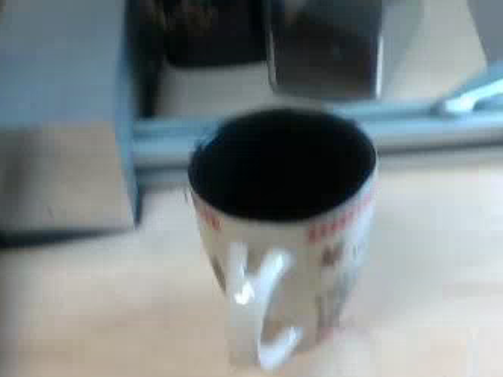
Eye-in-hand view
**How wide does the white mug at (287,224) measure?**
My estimate is 7.4 centimeters.

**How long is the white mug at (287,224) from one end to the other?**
Roughly 11.2 centimeters.

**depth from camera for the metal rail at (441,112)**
About 52.9 centimeters.

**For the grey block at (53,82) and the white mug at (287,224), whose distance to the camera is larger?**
The grey block, by depth.

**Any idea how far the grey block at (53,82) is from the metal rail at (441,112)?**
Best guess: 21.8 centimeters.

